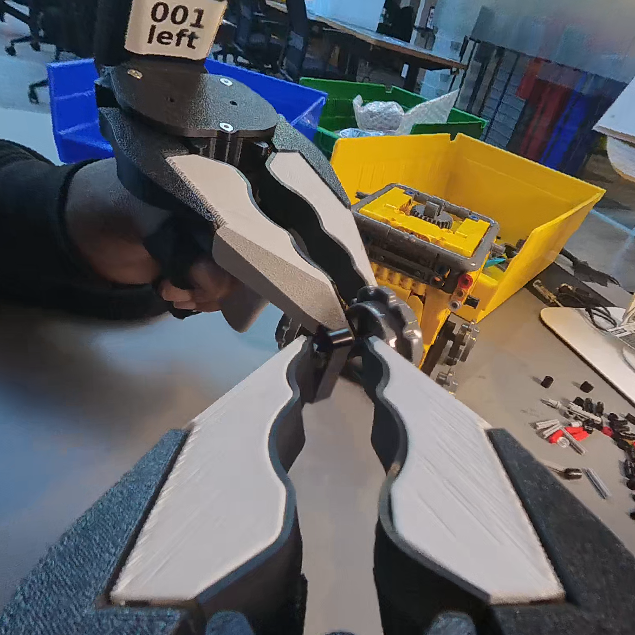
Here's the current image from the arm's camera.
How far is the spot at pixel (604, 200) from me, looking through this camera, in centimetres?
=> The spot at pixel (604, 200) sits about 410.4 cm away.
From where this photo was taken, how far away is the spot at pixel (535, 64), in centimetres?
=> It's about 465.7 cm away.
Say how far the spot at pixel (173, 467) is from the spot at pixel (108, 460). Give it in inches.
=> It comes to 6.6 in.
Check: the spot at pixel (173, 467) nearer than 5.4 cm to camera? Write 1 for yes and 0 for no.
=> 0
